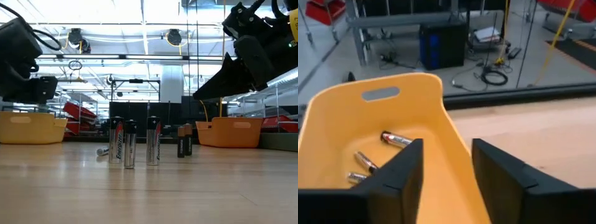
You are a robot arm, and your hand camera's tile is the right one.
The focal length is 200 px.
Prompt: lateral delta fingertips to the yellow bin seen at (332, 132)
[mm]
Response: left: 118

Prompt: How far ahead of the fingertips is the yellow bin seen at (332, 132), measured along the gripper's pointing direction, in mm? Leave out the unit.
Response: 110

